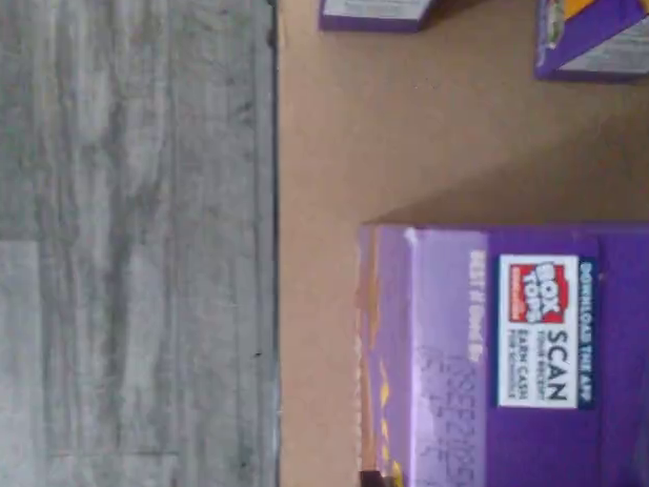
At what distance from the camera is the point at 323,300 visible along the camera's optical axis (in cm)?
30.6

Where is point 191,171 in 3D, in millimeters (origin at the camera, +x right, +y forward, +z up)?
(-76, 369, 41)

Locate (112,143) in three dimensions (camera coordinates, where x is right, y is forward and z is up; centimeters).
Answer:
(-12.1, 36.6, 5.7)

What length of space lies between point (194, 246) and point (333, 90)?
0.129 m

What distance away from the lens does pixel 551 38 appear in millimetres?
283

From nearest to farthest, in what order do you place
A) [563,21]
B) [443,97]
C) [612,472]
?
[612,472]
[563,21]
[443,97]

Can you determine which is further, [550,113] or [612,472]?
[550,113]

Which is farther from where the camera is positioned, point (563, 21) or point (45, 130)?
point (45, 130)

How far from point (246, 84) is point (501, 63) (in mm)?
144

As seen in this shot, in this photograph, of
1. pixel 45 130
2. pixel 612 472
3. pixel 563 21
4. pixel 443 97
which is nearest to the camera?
pixel 612 472

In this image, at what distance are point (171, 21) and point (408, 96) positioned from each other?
0.151m

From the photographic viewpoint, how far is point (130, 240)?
1.210 feet

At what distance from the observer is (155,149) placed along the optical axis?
0.367 meters

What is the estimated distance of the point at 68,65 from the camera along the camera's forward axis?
0.363 meters

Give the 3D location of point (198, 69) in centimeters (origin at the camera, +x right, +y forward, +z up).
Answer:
(-7.2, 36.7, 9.9)

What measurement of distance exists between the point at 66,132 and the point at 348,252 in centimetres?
18.0

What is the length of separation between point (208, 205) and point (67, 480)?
18.0 centimetres

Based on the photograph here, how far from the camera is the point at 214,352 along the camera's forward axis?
0.374m

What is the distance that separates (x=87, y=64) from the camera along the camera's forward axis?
1.191 ft

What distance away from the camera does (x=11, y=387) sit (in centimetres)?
36.9

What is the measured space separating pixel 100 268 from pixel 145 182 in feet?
0.183

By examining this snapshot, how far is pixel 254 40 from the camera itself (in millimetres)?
368

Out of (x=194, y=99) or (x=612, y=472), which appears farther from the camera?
(x=194, y=99)
